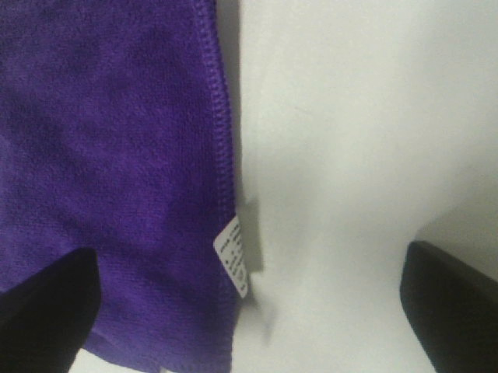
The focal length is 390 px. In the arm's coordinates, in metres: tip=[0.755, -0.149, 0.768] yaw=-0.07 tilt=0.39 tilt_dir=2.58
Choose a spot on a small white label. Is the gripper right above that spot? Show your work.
Small white label: pixel (235, 263)
Spot straight below the gripper: (259, 261)
Gap right in the image ~ -0.005 m
Gap up in the image ~ 0.002 m
Image right, in the arm's axes = (cos(yaw), sin(yaw)) = (cos(-0.07), sin(-0.07)) = (0.998, -0.070)
Image up, in the arm's axes = (-sin(yaw), cos(yaw)) = (0.070, 0.998)
Move = gap right * image right + gap up * image up = -0.005 * (0.998, -0.070) + 0.002 * (0.070, 0.998) = (-0.005, 0.002) m
New position = tip + move = (0.755, -0.149) + (-0.005, 0.002) = (0.750, -0.147) m
Distance to move = sqrt((-0.005)**2 + 0.002**2) = 0.005 m
Lined up (within 0.02 m)? 0.005 < 0.02, so yes
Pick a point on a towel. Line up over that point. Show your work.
Towel: pixel (109, 178)
Spot straight below the gripper: (259, 261)
Gap right in the image ~ -0.055 m
Gap up in the image ~ 0.025 m
Image right, in the arm's axes = (cos(yaw), sin(yaw)) = (cos(-0.07), sin(-0.07)) = (0.998, -0.070)
Image up, in the arm's axes = (-sin(yaw), cos(yaw)) = (0.070, 0.998)
Move = gap right * image right + gap up * image up = -0.055 * (0.998, -0.070) + 0.025 * (0.070, 0.998) = (-0.053, 0.029) m
New position = tip + move = (0.755, -0.149) + (-0.053, 0.029) = (0.702, -0.120) m
Distance to move = sqrt((-0.053)**2 + 0.029**2) = 0.060 m
Lined up before the move (within 0.02 m)? 0.060 >= 0.02, so no
